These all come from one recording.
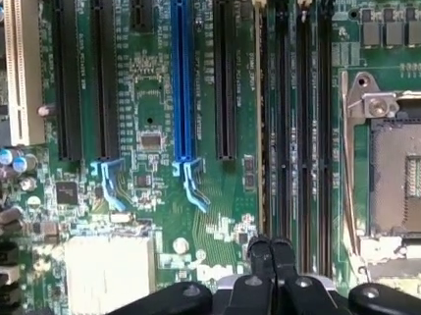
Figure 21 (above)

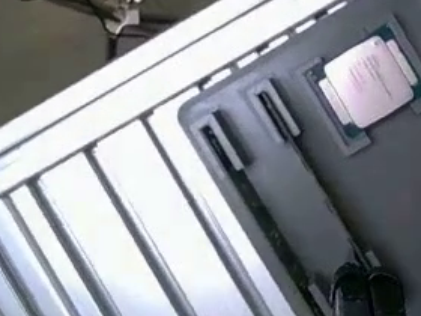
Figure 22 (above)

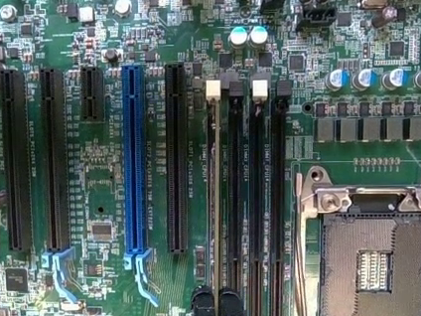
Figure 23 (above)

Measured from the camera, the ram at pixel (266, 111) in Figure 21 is 189 mm away.
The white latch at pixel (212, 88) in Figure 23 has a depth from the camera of 176 mm.
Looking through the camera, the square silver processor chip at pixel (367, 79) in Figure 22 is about 317 mm away.
